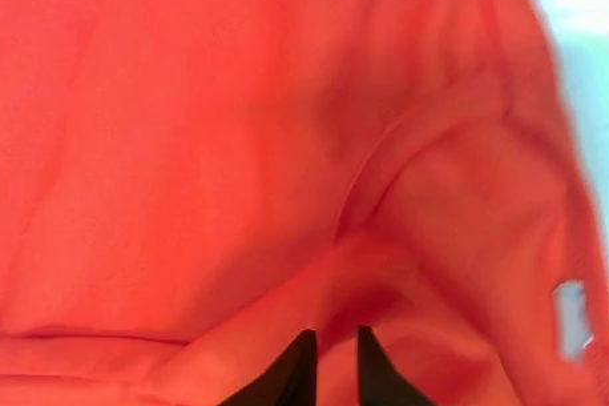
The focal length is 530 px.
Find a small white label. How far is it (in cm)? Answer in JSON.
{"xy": [571, 318], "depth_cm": 19.1}
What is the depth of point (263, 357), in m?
0.22
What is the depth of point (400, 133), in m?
0.19
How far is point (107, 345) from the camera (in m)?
0.26
